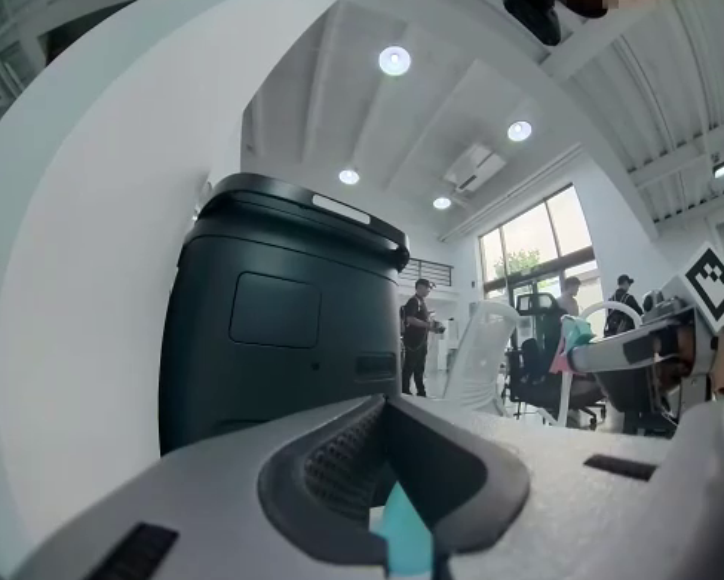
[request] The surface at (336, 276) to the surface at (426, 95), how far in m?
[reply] 4.87 m.
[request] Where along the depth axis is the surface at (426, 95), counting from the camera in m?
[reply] 3.37 m.
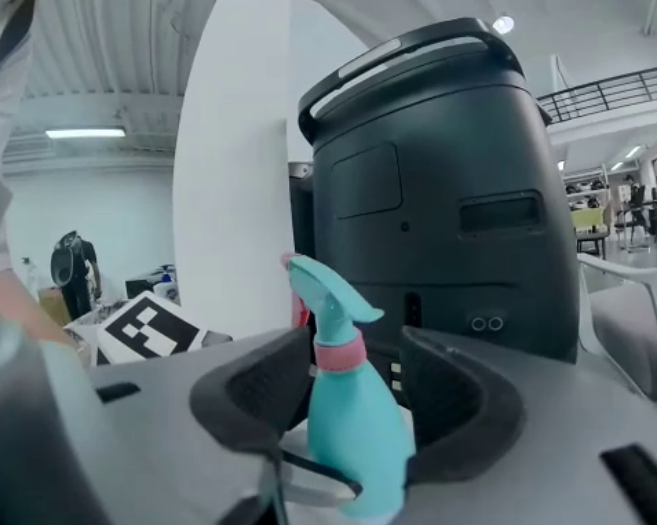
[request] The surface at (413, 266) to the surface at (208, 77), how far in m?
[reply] 0.57 m.
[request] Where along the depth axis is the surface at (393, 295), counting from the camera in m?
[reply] 0.35 m.
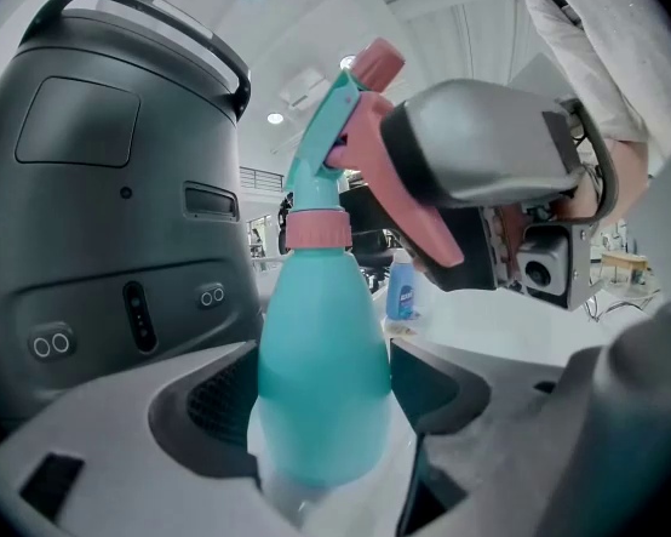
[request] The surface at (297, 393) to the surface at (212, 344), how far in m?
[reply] 0.27 m.
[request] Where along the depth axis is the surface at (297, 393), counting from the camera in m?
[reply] 0.07 m.
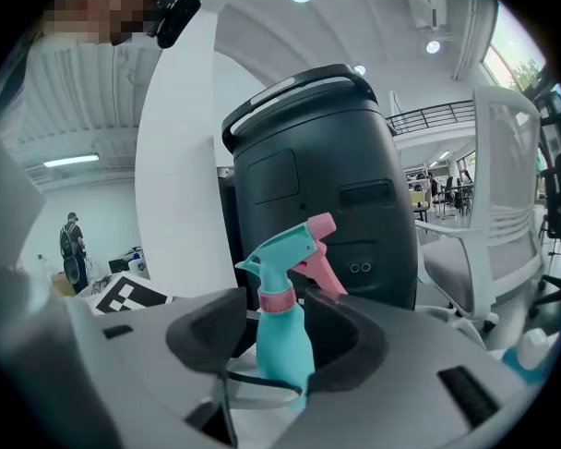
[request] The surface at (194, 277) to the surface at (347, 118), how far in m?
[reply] 0.57 m.
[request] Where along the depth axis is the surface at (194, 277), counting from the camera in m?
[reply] 0.34 m.
